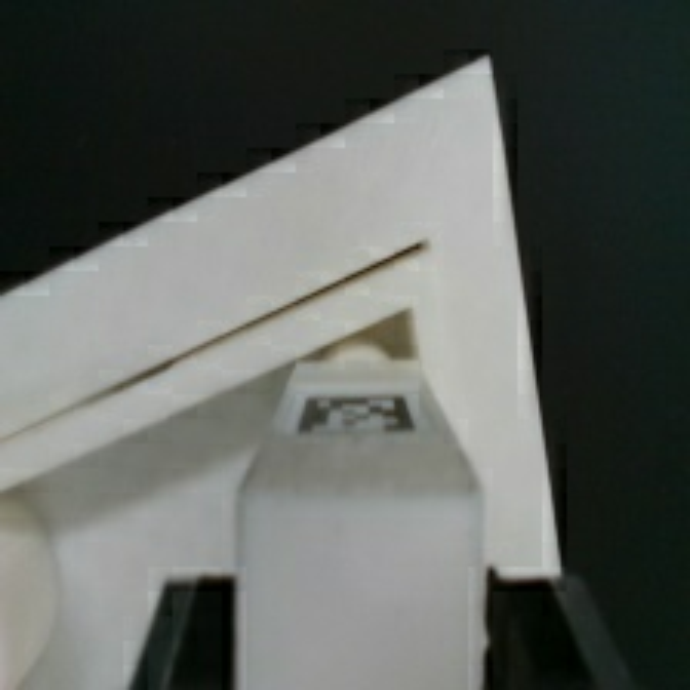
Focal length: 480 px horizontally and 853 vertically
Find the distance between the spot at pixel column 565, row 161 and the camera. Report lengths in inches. Around 6 inches.
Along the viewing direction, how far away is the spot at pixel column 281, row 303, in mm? Around 122 millimeters.
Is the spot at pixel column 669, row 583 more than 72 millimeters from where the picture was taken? Yes.
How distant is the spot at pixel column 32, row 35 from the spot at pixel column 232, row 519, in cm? Around 10 centimeters.
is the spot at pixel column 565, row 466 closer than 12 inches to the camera Yes.
